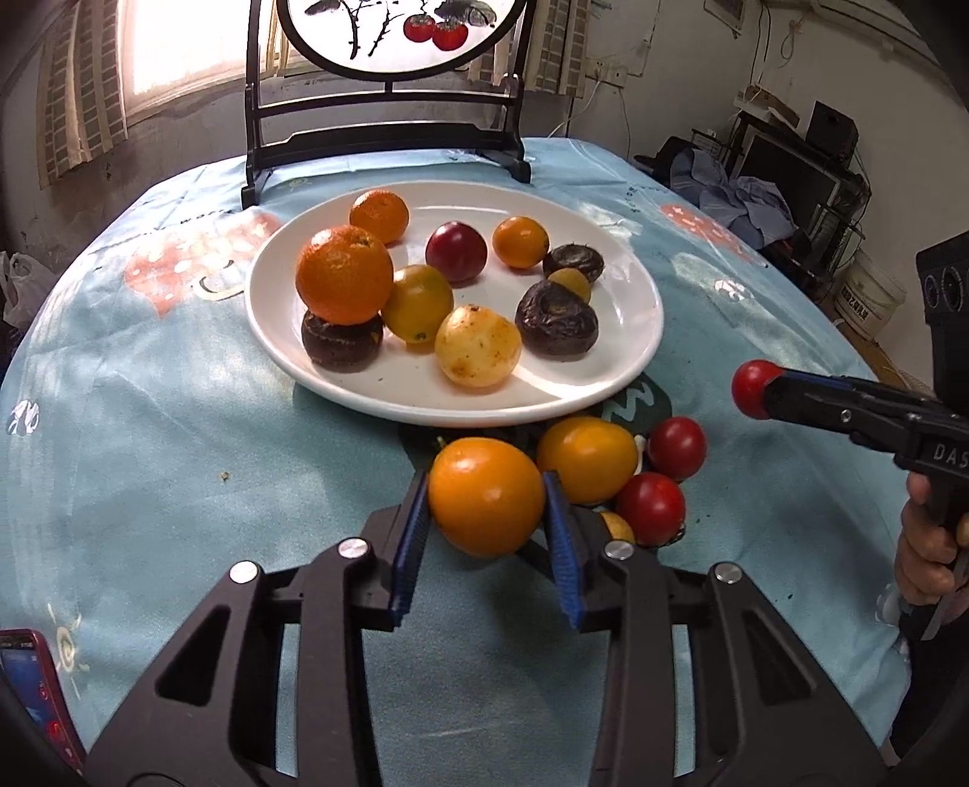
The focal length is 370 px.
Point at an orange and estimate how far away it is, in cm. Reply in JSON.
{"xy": [486, 490], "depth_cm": 10.0}
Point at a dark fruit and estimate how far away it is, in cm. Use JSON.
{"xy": [556, 323], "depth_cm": 18.7}
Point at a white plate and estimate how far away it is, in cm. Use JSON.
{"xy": [405, 386], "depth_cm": 17.4}
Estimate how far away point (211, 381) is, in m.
0.160
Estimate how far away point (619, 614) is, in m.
0.063
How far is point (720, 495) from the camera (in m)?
0.161
